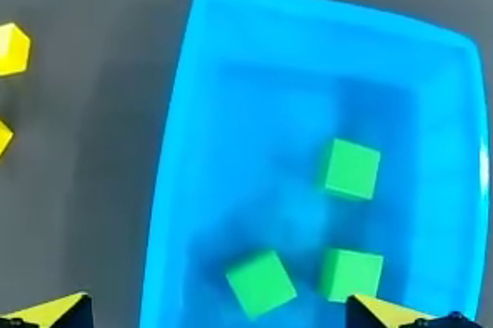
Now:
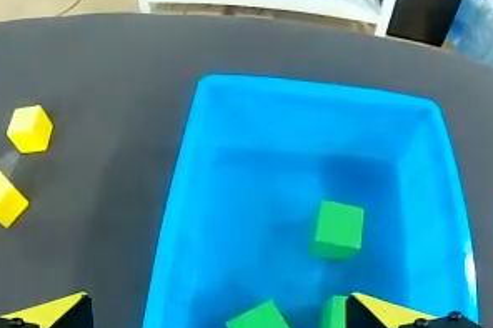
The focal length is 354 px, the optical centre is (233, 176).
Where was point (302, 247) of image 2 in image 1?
[308, 184]
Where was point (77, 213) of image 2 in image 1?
[65, 146]
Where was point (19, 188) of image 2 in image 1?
[0, 120]
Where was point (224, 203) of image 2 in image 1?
[225, 132]
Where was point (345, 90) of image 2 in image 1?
[373, 20]
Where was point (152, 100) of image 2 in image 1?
[141, 5]
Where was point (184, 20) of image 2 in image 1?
out of view
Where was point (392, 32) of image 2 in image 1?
out of view
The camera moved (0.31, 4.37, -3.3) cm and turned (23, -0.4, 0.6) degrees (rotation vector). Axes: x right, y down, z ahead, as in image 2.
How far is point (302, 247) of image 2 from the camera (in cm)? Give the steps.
Same point in image 1: (308, 184)
Lens distortion: small
With the camera's turn undone = (308, 184) rotated by (-23, 0.4, -0.6) degrees = (319, 335)
Disparity in y = 335 - 247 = 88 px
Pixels from centre = 335 - 176 = 159 px
Depth = (focal length × move down - pixels from centre × move ahead) / disparity = (354 × 4.37 - 159 × (-3.3)) / 88 = (1546.98 - (-524.7)) / 88 = 2071.68 / 88 = 23.5 cm
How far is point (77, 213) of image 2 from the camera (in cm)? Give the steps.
Same point in image 1: (65, 146)
Lens distortion: too large to triangulate
Depth by eye ≈ 25.9 cm
